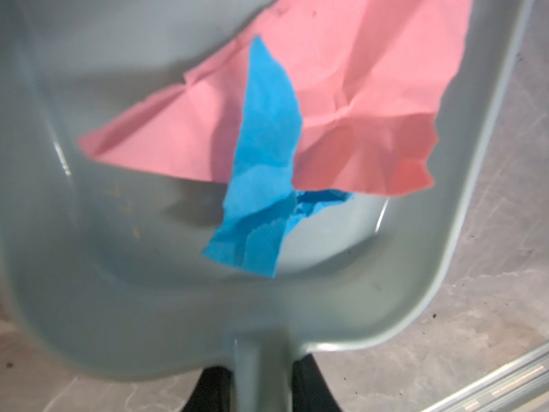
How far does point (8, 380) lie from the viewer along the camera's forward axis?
82 millimetres

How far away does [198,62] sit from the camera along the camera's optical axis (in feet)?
0.194

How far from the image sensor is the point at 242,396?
2.76 inches

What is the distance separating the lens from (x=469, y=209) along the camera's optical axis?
108mm

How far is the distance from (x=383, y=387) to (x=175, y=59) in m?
0.191

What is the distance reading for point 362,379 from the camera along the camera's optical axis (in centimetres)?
14.0

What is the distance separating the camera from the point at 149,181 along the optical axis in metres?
0.067

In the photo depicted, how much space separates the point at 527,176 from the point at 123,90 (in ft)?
0.525

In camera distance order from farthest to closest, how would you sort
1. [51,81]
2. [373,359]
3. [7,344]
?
1. [373,359]
2. [7,344]
3. [51,81]

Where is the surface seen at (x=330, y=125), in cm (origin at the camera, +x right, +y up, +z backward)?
(1.5, 2.1, -6.5)

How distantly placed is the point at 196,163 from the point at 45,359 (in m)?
0.094

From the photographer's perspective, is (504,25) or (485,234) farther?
(485,234)

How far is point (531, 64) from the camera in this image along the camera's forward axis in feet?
0.284

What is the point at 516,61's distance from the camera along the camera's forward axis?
0.277ft

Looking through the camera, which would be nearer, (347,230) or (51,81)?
(51,81)

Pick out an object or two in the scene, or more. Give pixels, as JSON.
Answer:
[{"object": "torn blue strip", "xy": [264, 160]}]

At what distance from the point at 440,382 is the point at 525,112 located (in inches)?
6.36

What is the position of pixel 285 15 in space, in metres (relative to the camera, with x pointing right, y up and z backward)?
(0.003, 0.045, -0.058)
